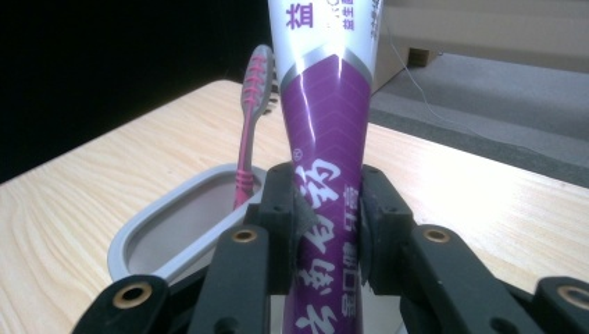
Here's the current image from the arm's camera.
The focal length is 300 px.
What's the range from the camera to the grey oval holder at [167, 223]? Answer in centimetres. about 14.5 centimetres
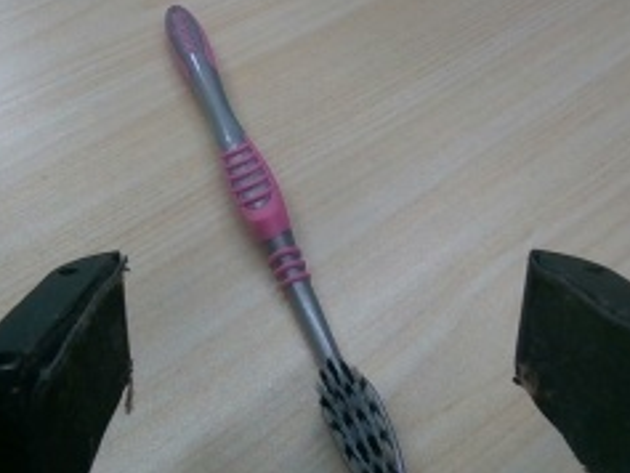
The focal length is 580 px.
What's the range from the camera to the toothbrush at [259, 192]? Answer in centimetres. about 16.3 centimetres
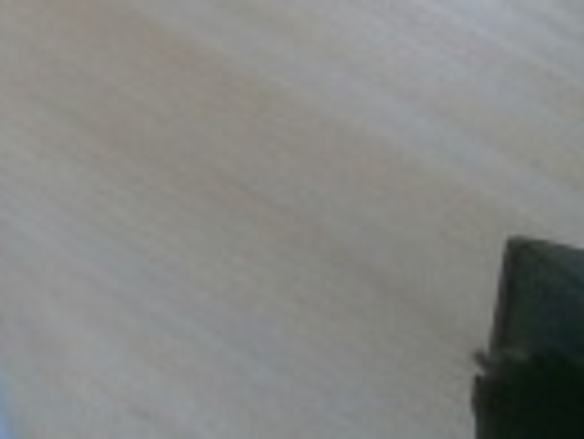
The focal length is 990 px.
What's the range from the camera to point [52, 291]? Answer in centimetres. about 15.0 centimetres
